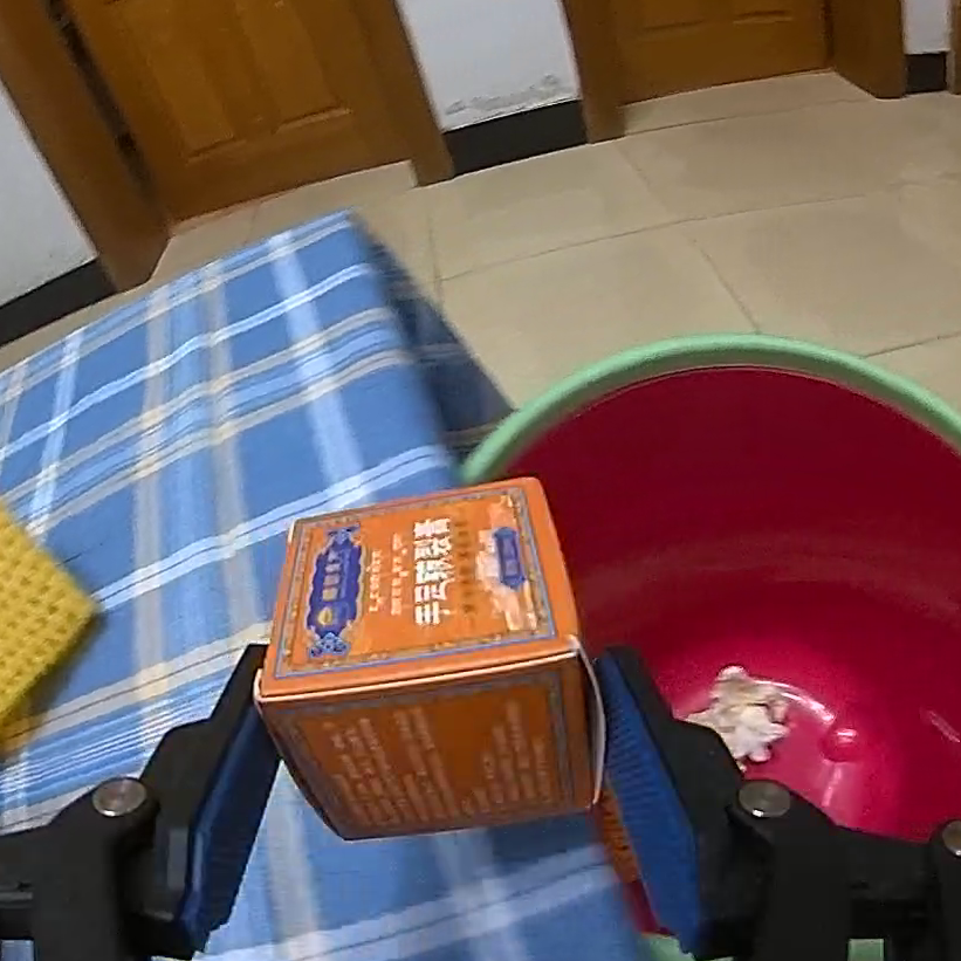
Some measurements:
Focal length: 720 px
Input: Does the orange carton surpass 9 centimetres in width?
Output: No
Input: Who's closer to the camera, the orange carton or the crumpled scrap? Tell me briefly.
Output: The orange carton is nearer the lens.
